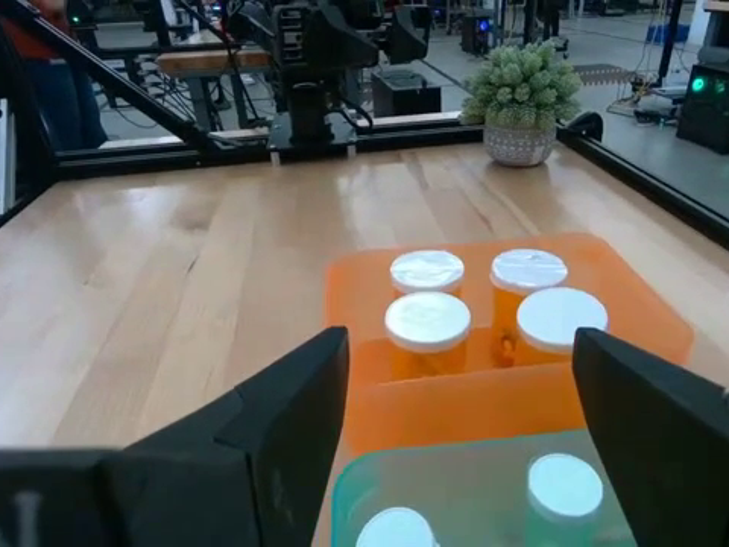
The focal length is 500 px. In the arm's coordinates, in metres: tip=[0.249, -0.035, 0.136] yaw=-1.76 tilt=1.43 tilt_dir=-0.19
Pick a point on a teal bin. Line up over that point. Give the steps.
Teal bin: at (447, 479)
Where the gripper would land: below the image
Error right in the image ≈ -0.002 m
Error up in the image ≈ 0.037 m
Image right, in the arm's axes = (cos(yaw), sin(yaw)) = (cos(-1.76), sin(-1.76)) = (-0.188, -0.982)
Image up, in the arm's axes = (-sin(yaw), cos(yaw)) = (0.982, -0.188)
Move = error right × image right + error up × image up = -0.002 × (-0.188, -0.982) + 0.037 × (0.982, -0.188) = (0.037, -0.005) m
Goal = tip + move = (0.249, -0.035) + (0.037, -0.005) = (0.286, -0.040) m
Distance to move = √(0.037² + (-0.005)²) = 0.037 m
Lined up already (within 0.02 m)? 0.037 ≥ 0.02, so no
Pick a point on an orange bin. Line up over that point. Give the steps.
Orange bin: at (644, 310)
Where the gripper would land: below the image
Error right in the image ≈ 0.112 m
Error up in the image ≈ 0.140 m
Image right, in the arm's axes = (cos(yaw), sin(yaw)) = (cos(-1.76), sin(-1.76)) = (-0.188, -0.982)
Image up, in the arm's axes = (-sin(yaw), cos(yaw)) = (0.982, -0.188)
Move = error right × image right + error up × image up = 0.112 × (-0.188, -0.982) + 0.140 × (0.982, -0.188) = (0.116, -0.136) m
Goal = tip + move = (0.249, -0.035) + (0.116, -0.136) = (0.365, -0.171) m
Distance to move = √(0.116² + (-0.136)²) = 0.179 m
Lined up already (within 0.02 m)? 0.179 ≥ 0.02, so no
